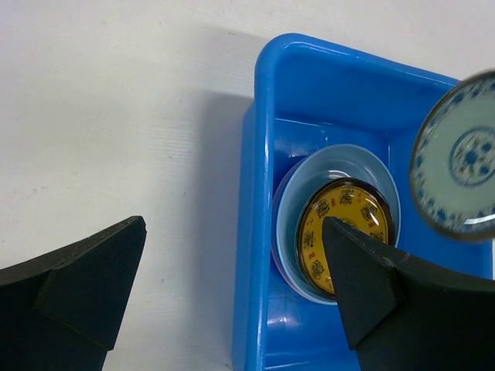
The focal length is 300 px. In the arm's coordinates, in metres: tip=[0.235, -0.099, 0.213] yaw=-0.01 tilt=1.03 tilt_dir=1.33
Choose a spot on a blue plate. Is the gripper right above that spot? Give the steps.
Blue plate: at (340, 163)
Where the gripper would land: (179, 221)
Offset right in the image: about 0.192 m
Offset up in the image: about 0.072 m
Image right, in the arm's axes = (cos(yaw), sin(yaw)) = (cos(-0.01), sin(-0.01)) = (1.000, -0.010)
Image up, in the arm's axes = (-sin(yaw), cos(yaw)) = (0.010, 1.000)
Move = offset right * image right + offset up * image up = 0.192 * (1.000, -0.010) + 0.072 * (0.010, 1.000) = (0.193, 0.070) m
New position = tip + move = (0.235, -0.099) + (0.193, 0.070) = (0.428, -0.029) m
Length of the move = sqrt(0.193^2 + 0.070^2) = 0.205 m
Lined up (within 0.02 m)? 0.205 >= 0.02, so no
